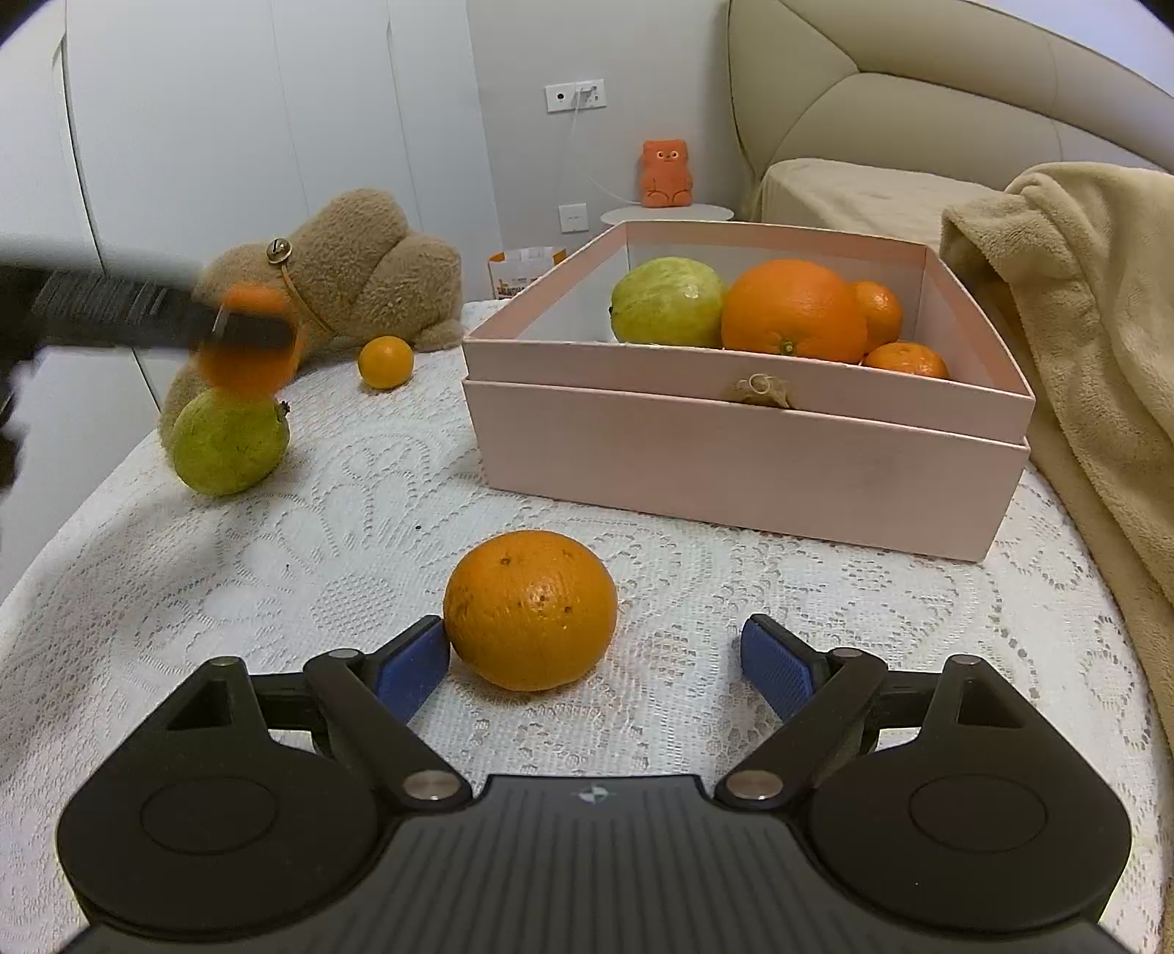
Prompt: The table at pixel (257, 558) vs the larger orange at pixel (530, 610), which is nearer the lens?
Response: In the comparison between the table and the larger orange at pixel (530, 610), the closer to the camera is the larger orange.

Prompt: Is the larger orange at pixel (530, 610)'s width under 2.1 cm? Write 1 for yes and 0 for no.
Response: 0

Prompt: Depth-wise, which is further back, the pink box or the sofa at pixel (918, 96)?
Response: From the camera's viewpoint, the farther of the pink box and the sofa is the sofa.

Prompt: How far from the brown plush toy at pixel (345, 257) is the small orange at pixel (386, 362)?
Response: The brown plush toy lies at a distance from the small orange at pixel (386, 362) of about 8.1 cm.

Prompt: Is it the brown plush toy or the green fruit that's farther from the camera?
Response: Depth comparison of the brown plush toy and the green fruit: the farther is the brown plush toy.

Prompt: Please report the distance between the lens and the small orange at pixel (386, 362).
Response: The range from the camera to the small orange at pixel (386, 362) is 30.5 cm.

